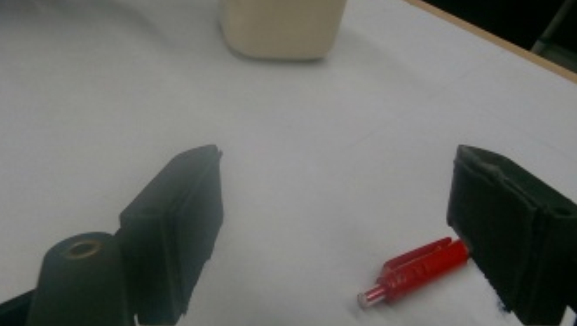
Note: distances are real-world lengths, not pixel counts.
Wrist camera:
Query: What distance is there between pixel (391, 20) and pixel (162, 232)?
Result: 38 centimeters
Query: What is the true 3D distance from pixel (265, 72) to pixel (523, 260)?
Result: 22 centimeters
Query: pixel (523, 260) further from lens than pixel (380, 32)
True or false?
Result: false
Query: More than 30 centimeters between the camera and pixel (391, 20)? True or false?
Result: true
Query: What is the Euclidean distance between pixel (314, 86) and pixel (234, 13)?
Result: 7 centimeters
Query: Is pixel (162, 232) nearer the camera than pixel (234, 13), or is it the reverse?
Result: pixel (162, 232)
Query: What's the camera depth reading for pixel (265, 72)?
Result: 26 centimeters
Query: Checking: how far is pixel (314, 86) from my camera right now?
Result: 26 centimeters
